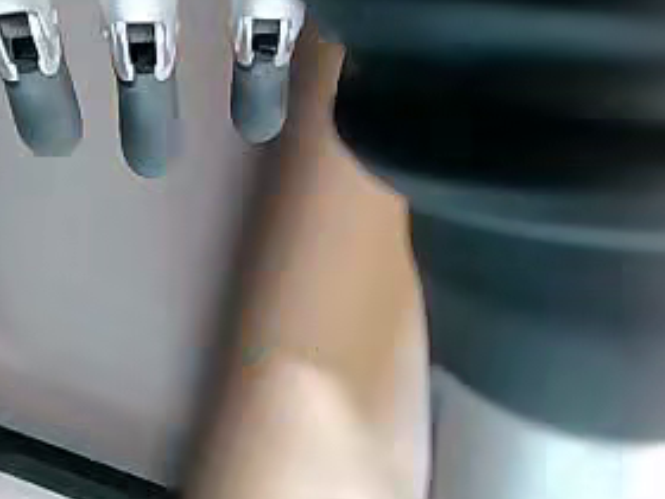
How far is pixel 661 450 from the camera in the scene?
6.5 centimetres

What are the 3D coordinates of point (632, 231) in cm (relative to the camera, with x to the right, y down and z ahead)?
(2.1, -0.1, 5.7)

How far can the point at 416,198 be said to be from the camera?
2.47 inches

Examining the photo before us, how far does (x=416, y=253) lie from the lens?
0.07 m

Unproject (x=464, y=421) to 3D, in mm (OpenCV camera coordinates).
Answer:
(11, 16, 69)

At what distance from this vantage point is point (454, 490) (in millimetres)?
73

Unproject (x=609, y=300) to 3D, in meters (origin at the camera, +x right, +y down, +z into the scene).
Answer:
(0.020, 0.004, 0.060)

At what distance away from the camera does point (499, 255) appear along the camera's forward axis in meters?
0.06

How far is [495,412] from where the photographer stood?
0.218ft

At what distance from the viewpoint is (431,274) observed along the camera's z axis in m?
0.07

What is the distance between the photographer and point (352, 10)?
0.199ft

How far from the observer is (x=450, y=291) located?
0.211 ft
